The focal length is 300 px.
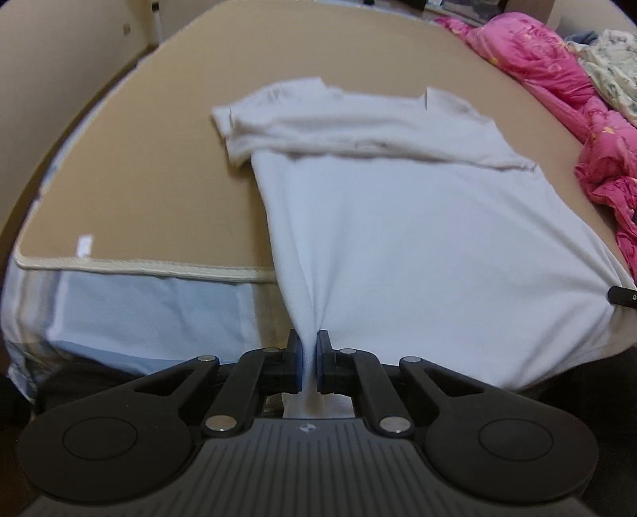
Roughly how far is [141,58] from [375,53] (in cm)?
182.0

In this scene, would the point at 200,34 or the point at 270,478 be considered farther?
the point at 200,34

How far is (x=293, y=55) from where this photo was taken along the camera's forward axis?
64.4cm

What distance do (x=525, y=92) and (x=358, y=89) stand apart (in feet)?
3.041

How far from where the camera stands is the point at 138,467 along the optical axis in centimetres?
4.2

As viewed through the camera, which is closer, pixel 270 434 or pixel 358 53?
pixel 270 434

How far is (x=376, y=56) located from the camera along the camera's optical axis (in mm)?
699

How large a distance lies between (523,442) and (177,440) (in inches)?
3.03

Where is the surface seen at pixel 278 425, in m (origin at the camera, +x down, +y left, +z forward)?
(0.035, 0.008, 0.060)

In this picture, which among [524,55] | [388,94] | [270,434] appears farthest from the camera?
[524,55]

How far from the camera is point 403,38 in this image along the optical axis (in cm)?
86.4

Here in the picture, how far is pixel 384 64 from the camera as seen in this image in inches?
26.46

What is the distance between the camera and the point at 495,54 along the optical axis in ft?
2.881

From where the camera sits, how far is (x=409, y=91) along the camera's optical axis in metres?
0.593

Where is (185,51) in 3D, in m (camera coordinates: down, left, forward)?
(-0.643, 0.376, 0.643)

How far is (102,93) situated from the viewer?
4.063 feet

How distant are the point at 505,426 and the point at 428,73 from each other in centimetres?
92.9
